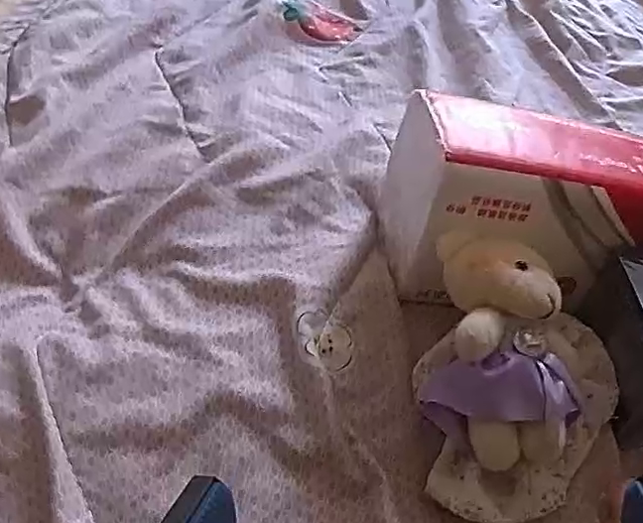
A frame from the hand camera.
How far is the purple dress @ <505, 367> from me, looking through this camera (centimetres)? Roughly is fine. 22 centimetres.
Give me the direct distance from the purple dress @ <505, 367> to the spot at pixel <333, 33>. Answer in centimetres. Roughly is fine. 33 centimetres.
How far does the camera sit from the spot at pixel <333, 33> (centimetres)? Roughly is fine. 46 centimetres.
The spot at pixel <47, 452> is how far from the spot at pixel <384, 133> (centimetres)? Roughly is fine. 27 centimetres.
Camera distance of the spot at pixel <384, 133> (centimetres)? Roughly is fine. 38 centimetres.
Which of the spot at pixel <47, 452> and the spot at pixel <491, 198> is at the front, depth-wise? The spot at pixel <47, 452>.
